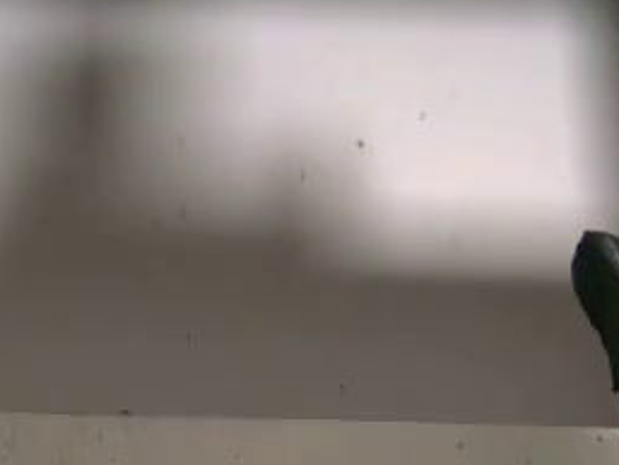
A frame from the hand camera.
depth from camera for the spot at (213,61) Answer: 339 millimetres.
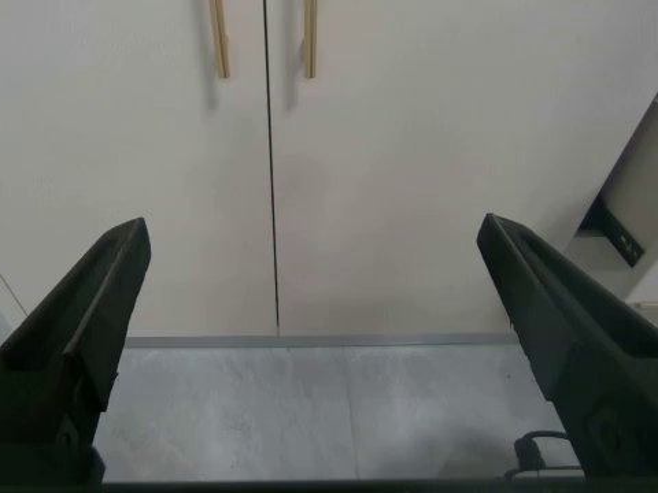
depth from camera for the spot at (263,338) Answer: 830 millimetres.
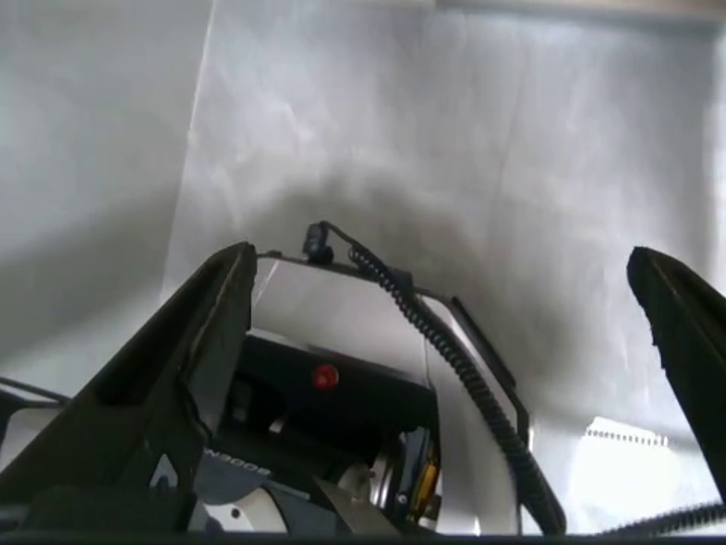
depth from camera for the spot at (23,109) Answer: 665 millimetres.
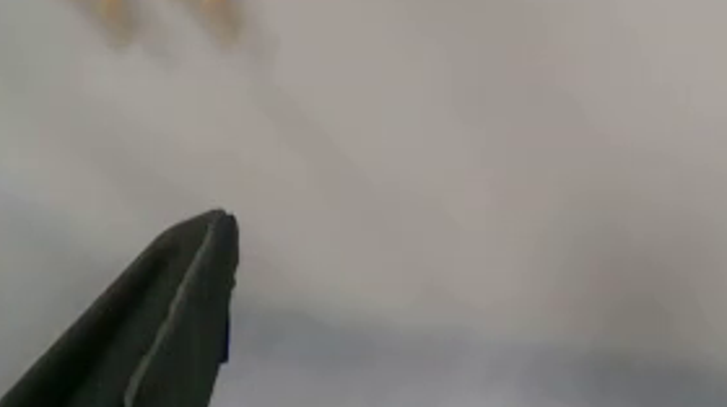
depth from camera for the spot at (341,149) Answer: 636 millimetres.
